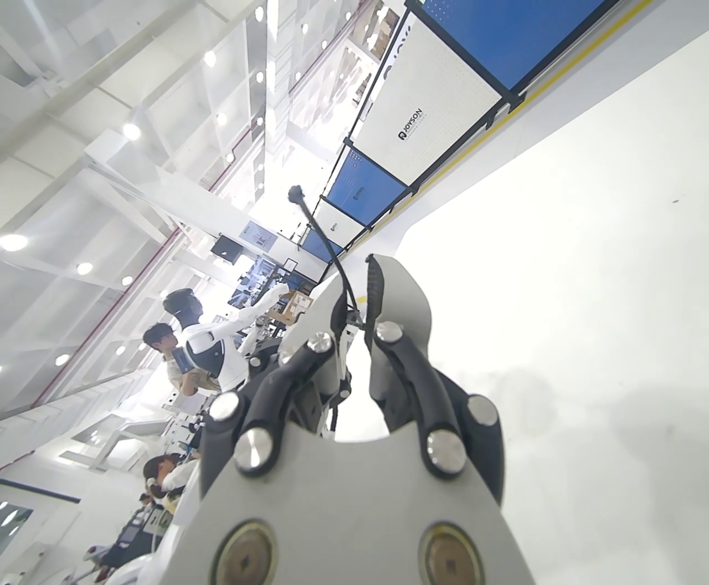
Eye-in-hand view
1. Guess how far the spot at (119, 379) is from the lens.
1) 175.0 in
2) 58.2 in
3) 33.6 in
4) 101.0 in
1
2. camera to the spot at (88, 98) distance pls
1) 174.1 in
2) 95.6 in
2
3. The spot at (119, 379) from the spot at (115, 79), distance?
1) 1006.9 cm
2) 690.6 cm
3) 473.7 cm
3
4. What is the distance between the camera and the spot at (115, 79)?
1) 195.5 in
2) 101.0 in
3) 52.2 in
2
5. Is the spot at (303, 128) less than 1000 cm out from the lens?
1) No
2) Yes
2
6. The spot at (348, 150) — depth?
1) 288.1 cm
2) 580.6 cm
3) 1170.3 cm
1
